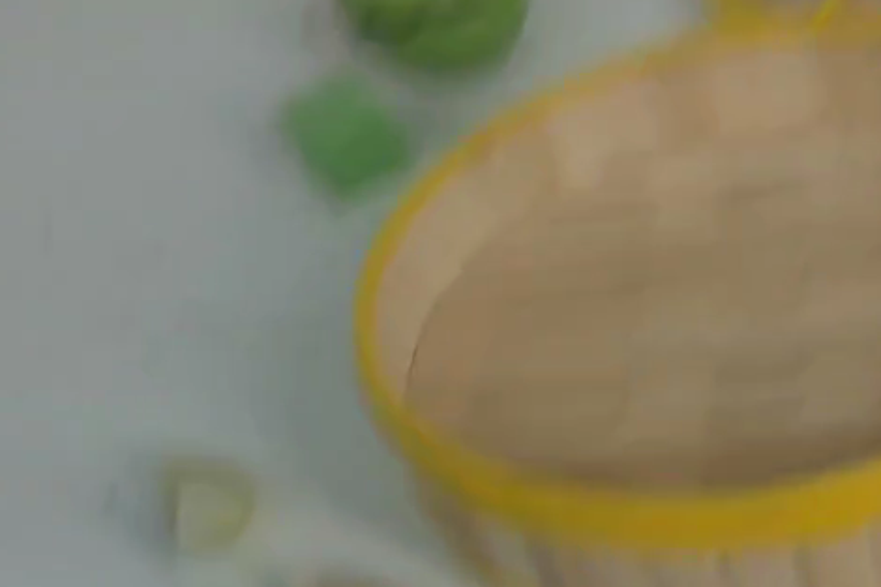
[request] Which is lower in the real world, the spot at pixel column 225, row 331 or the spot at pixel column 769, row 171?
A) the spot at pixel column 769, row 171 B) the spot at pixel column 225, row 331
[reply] B)
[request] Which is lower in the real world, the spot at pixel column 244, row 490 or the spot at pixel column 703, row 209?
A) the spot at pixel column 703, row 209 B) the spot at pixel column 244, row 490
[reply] B)
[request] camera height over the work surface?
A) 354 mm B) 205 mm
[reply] A)
